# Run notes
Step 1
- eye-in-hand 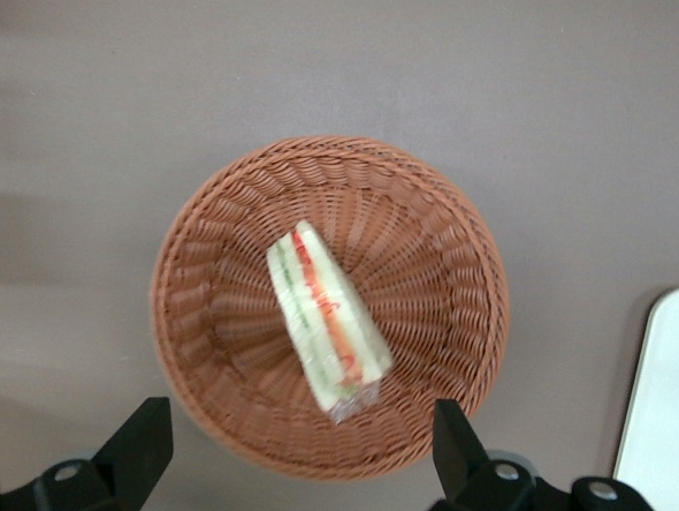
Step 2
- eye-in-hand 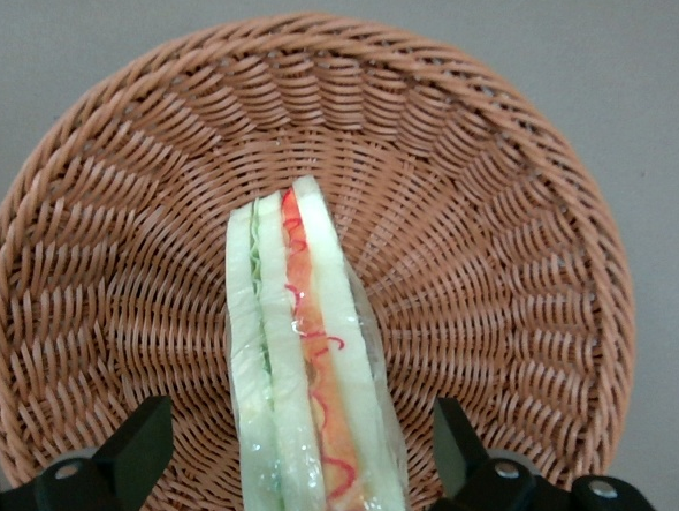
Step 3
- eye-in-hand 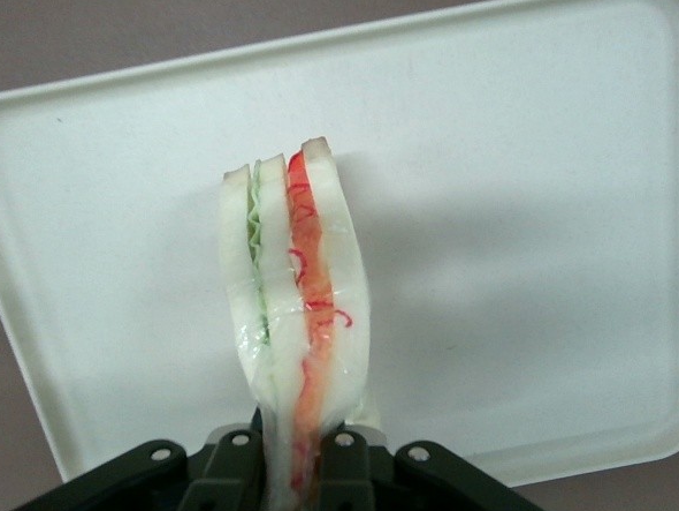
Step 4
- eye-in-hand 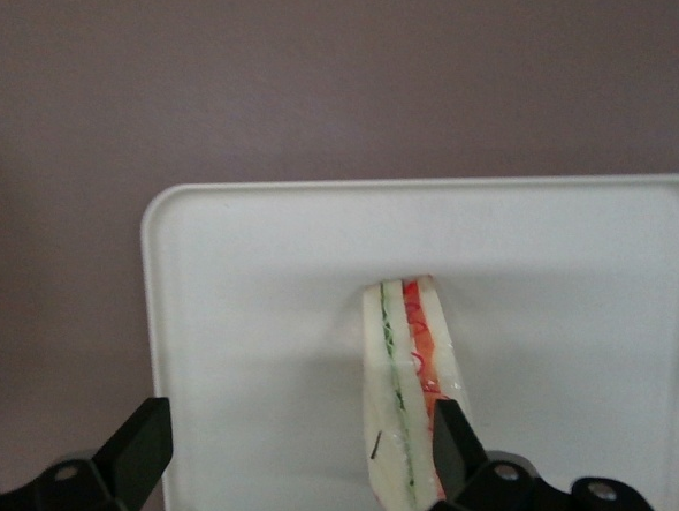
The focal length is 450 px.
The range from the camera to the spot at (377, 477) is 20.0 centimeters.
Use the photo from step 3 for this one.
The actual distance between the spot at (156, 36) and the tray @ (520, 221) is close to 20.9 centimeters.
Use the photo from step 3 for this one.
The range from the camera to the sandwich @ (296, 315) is 12.5 centimeters.
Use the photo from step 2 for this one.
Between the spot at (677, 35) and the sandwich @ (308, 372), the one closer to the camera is the sandwich @ (308, 372).
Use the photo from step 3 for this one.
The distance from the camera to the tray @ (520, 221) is 24.1 centimeters.
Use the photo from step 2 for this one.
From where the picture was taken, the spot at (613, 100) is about 24.2 centimeters away.
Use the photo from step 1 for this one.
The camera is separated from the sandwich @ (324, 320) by 32.0 centimeters.
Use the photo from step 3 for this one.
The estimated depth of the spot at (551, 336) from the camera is 25.6 centimeters.
